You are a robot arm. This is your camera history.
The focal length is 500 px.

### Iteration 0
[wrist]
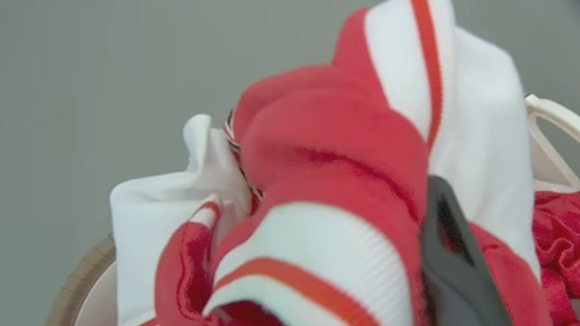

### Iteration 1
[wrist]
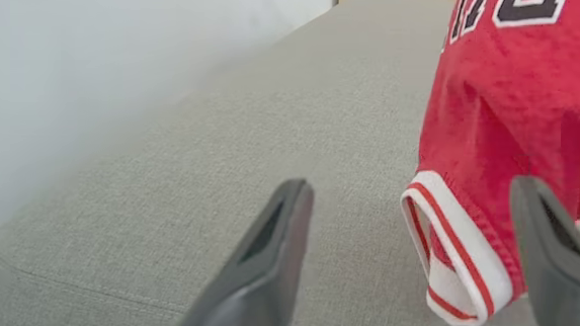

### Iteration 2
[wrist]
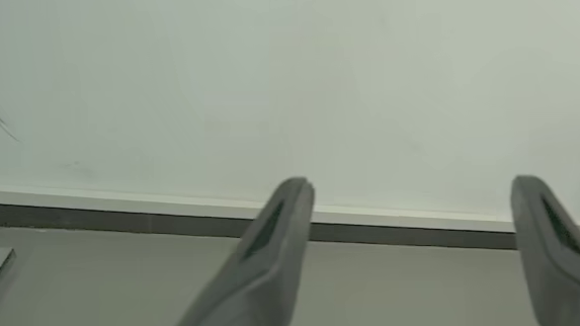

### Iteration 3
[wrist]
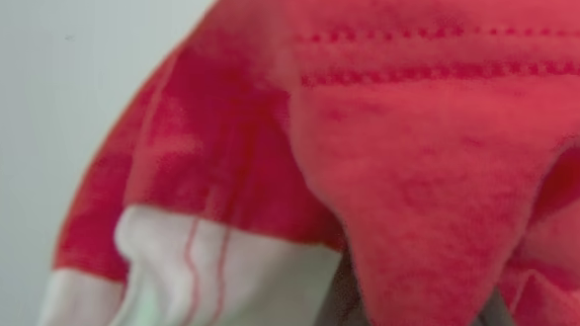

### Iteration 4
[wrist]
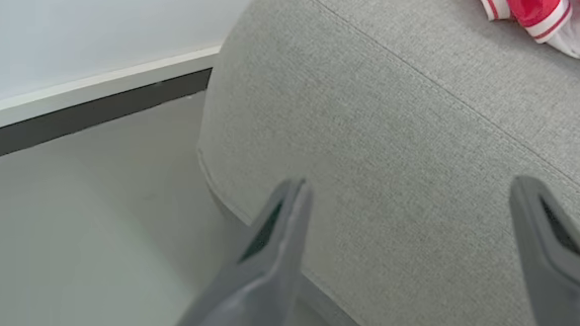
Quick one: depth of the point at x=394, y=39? Around 0.345 metres.
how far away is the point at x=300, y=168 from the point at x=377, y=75 Around 0.100 metres.
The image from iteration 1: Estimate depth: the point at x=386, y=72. Around 0.639 metres.
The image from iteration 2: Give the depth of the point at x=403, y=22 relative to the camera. Around 0.563 metres.
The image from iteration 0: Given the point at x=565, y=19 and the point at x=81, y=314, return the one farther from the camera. The point at x=565, y=19.
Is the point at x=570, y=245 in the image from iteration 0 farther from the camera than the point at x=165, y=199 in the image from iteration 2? No.
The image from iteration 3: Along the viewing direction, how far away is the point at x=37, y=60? Around 0.480 metres.
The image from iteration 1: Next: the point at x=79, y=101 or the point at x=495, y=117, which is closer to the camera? The point at x=495, y=117.
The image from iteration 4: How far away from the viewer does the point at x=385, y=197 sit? Around 0.352 metres.
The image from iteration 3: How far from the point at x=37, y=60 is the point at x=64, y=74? Around 0.024 metres.
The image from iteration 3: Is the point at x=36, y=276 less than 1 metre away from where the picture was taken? Yes.
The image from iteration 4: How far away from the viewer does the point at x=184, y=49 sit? Around 0.688 metres.
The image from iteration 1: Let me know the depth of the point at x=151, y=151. Around 0.512 metres.
